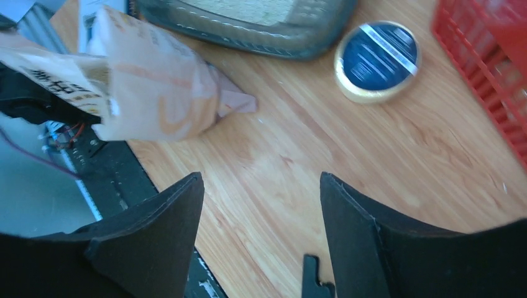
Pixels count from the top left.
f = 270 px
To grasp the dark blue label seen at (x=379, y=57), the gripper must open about 3.6in.
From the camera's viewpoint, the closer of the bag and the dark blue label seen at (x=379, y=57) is the bag.
